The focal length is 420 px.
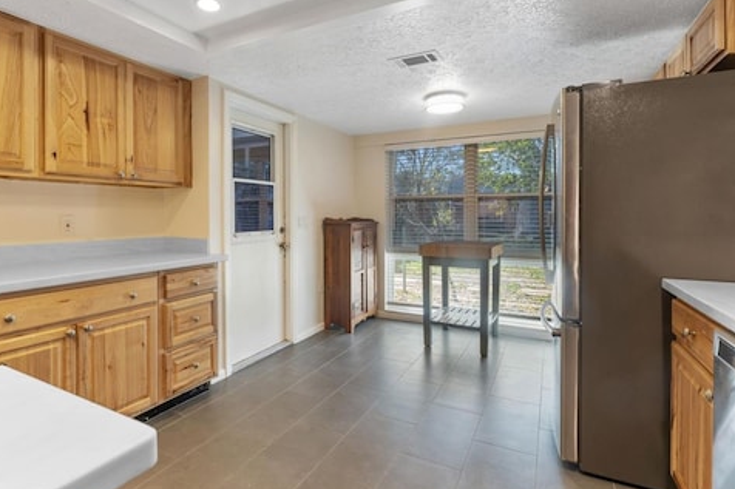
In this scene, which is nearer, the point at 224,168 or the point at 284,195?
the point at 224,168

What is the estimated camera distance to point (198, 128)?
2.88 m

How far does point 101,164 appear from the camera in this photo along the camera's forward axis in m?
2.31

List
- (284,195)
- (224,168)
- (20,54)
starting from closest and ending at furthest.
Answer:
(20,54) → (224,168) → (284,195)

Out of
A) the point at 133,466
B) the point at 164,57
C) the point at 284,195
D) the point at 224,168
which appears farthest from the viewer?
the point at 284,195

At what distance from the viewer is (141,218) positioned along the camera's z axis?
2.88m

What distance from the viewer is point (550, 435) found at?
8.20 ft

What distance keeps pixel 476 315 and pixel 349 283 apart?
1351 millimetres

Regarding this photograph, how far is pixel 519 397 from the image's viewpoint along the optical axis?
9.76 feet

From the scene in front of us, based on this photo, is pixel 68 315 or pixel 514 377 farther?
pixel 514 377

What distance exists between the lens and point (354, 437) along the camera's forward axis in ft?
7.77

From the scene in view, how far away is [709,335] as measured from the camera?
1.58 m

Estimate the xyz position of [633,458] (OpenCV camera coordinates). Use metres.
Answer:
(1.17, 0.95, 2.08)

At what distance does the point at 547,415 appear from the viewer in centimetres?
272

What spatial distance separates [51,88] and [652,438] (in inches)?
134

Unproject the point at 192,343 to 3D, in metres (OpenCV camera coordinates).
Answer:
(-1.16, 0.64, 2.66)

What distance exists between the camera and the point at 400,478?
204 centimetres

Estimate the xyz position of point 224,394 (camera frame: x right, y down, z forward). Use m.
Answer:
(-0.99, 1.01, 2.82)

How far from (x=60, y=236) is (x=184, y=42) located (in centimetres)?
141

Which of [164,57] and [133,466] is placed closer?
[133,466]

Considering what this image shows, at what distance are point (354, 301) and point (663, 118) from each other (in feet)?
10.1

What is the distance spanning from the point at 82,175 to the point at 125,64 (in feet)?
2.52

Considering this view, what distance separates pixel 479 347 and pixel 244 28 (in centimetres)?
322
